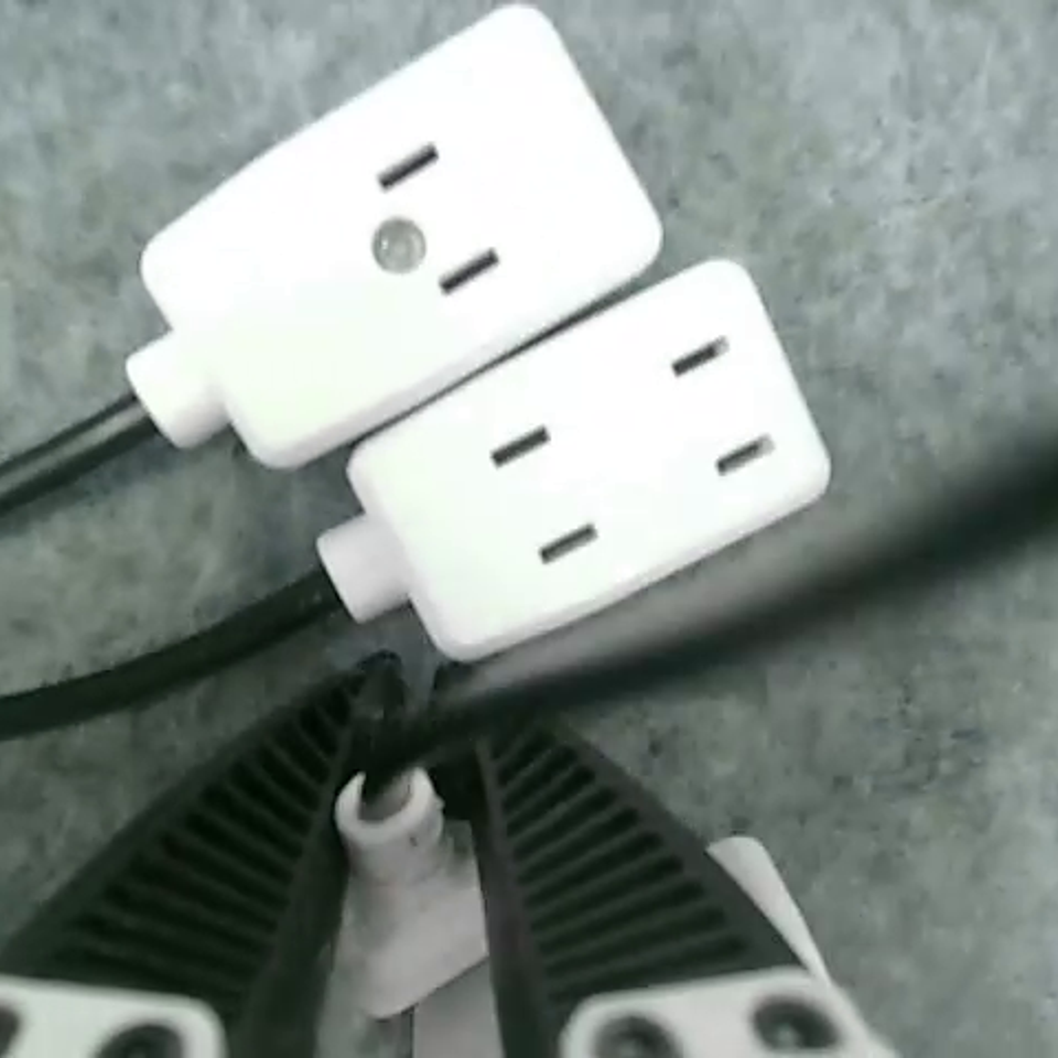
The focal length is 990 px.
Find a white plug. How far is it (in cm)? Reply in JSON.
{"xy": [389, 849], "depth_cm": 10.6}
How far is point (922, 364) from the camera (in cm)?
13.2
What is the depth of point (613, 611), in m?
0.125
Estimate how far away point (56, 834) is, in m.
0.120
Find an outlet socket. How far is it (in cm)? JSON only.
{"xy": [583, 463], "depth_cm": 10.6}
